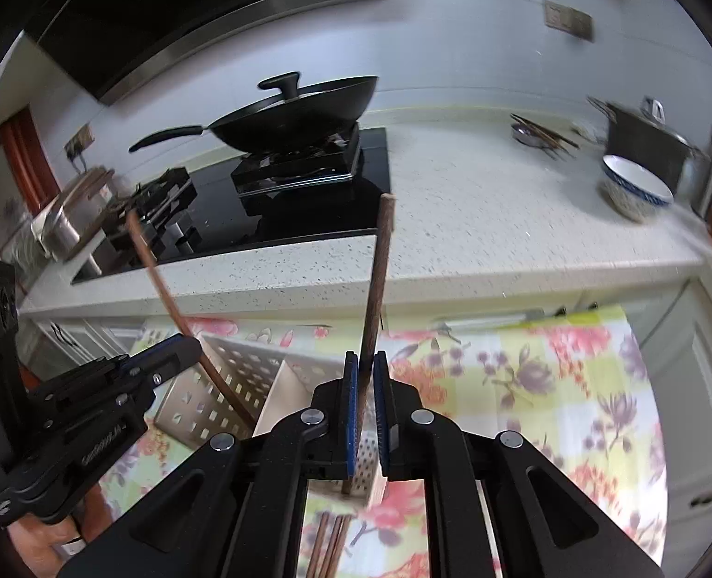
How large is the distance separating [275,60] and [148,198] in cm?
48.0

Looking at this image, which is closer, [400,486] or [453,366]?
[400,486]

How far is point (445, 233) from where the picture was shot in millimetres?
309

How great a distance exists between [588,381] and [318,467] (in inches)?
13.11

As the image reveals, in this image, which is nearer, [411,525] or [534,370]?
[411,525]

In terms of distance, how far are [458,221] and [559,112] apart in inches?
27.41

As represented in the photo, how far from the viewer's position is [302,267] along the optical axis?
12.13 inches

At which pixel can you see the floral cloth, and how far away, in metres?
[543,402], 0.240 metres

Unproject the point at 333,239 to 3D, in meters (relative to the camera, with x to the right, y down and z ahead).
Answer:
(-0.026, -0.058, 0.333)

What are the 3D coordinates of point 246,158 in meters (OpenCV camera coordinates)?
(-0.199, -0.237, 0.453)

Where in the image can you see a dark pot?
[647, 139]

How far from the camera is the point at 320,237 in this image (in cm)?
34.0

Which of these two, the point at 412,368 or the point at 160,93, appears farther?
the point at 160,93

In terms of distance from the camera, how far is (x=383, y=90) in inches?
24.47

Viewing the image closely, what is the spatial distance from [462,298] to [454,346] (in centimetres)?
6.5

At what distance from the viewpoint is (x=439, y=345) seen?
320 mm

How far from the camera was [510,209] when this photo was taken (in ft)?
1.067

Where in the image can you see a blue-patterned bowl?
(635,188)

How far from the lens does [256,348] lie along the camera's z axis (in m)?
0.182

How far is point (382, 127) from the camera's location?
2.081 feet
